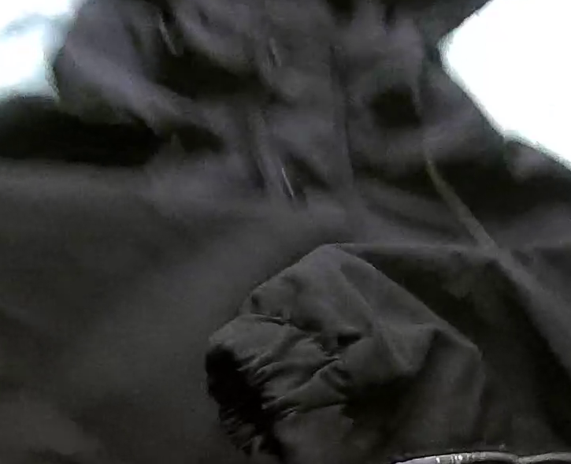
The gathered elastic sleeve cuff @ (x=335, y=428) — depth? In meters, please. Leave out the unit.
0.10
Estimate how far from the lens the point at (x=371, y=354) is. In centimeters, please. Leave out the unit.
10
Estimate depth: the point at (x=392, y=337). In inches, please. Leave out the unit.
4
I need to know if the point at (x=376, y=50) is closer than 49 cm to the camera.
Yes.
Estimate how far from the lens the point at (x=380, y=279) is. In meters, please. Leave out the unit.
0.13
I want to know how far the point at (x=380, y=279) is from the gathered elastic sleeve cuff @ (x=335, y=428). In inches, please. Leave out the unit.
2
